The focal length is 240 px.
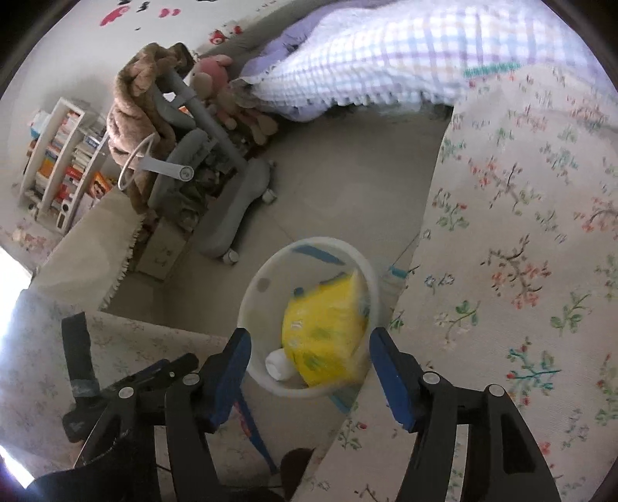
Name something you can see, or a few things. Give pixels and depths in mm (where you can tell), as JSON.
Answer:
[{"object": "yellow wipes pack", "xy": [325, 332], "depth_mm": 224}, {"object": "flowered sofa", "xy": [522, 251]}, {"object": "white bottle", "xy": [280, 365], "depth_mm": 249}, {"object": "white bin", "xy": [255, 286], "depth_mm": 312}]

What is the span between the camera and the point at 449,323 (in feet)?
0.480

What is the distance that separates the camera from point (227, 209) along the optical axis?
1.026m

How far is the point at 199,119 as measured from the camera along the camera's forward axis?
0.856 m

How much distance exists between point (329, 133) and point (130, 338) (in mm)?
1143

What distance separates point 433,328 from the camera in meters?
0.154

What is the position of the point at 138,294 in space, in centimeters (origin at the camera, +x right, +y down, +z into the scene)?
(-117.3, 15.0, 130.3)

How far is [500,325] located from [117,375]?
66.4cm

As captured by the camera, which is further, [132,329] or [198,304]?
[198,304]

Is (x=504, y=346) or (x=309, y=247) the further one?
(x=309, y=247)

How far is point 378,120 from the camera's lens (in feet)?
2.745

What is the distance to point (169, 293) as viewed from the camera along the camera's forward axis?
1.400 m

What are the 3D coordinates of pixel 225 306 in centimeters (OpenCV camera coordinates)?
(-34.1, 13.9, 90.0)

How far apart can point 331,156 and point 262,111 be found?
60.4 centimetres

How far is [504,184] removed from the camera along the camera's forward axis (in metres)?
0.148

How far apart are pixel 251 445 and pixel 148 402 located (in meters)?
0.608

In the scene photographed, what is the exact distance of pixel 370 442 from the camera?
0.466 feet

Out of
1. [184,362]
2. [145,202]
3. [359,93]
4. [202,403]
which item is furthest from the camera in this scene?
[145,202]
